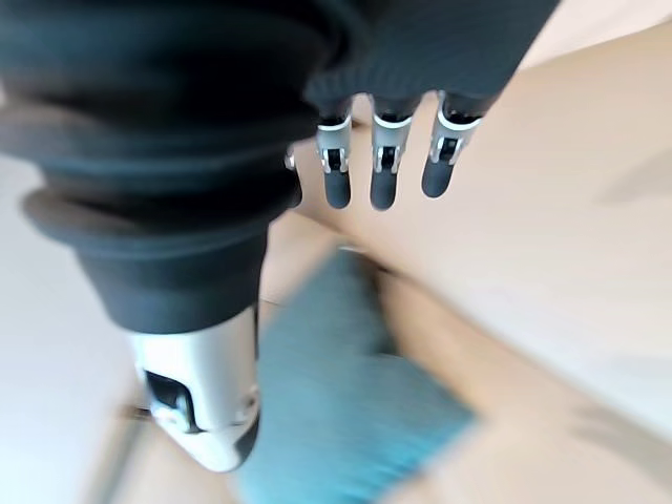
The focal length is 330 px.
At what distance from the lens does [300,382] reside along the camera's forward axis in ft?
1.507

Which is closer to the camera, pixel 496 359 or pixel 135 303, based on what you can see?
pixel 135 303

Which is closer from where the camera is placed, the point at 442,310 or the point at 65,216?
the point at 65,216

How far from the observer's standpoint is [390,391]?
0.396 meters

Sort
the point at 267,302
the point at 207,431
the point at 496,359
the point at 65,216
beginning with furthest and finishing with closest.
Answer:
1. the point at 267,302
2. the point at 496,359
3. the point at 207,431
4. the point at 65,216

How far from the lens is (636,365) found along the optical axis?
0.230 meters

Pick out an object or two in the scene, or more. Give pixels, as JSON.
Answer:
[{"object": "blue cushion", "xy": [347, 411]}]

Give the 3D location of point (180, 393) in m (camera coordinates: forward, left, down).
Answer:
(0.065, 0.027, 0.024)

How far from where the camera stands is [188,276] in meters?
0.053

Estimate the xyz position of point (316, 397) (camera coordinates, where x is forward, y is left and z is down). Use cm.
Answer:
(43.5, 0.5, 16.9)

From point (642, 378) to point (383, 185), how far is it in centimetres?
22.9

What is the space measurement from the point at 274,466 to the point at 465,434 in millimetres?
255

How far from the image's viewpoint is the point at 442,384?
0.399m

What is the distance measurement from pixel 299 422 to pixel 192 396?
0.413 meters

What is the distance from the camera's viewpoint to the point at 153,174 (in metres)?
0.046

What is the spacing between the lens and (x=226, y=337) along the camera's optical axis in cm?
6.2

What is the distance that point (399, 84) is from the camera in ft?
0.213
